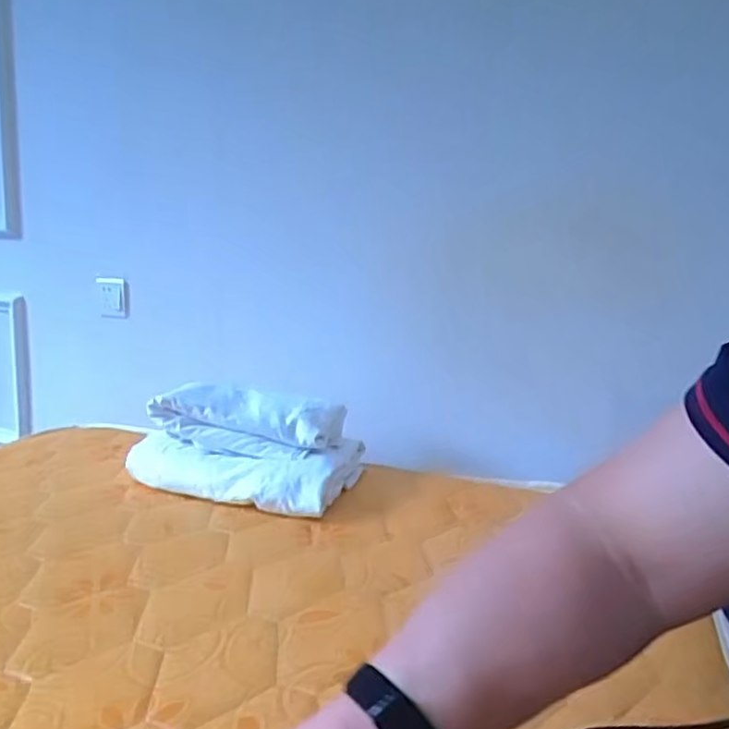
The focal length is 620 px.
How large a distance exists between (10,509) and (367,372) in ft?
3.279

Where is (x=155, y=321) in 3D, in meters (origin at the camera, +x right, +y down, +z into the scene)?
(-0.493, -0.101, 1.452)

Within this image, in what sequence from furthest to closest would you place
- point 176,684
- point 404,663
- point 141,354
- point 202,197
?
point 141,354
point 202,197
point 176,684
point 404,663

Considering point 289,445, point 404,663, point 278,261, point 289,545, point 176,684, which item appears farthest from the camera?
point 278,261

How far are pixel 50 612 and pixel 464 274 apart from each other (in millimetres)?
870

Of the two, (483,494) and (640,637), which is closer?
(640,637)

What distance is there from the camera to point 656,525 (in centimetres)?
33.1

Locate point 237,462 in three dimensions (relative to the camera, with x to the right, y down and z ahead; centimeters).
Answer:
(-19.1, 14.7, 93.1)

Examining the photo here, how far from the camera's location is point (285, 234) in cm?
119.1

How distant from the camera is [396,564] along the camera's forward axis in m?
0.727

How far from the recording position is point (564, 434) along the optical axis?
148.0 cm

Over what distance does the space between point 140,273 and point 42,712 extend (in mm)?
996

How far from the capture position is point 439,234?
3.518 ft

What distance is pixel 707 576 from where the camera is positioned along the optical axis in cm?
33.4

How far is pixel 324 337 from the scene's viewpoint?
1.598 meters

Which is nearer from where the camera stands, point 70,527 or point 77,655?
point 77,655

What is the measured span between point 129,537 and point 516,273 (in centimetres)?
82.0

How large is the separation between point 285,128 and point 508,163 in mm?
335

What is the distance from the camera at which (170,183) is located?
102.6cm

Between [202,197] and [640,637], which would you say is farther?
[202,197]

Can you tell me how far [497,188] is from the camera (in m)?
0.964

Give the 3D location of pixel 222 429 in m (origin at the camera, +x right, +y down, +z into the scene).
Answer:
(-0.216, 0.098, 0.937)

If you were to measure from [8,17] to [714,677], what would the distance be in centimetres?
165.1
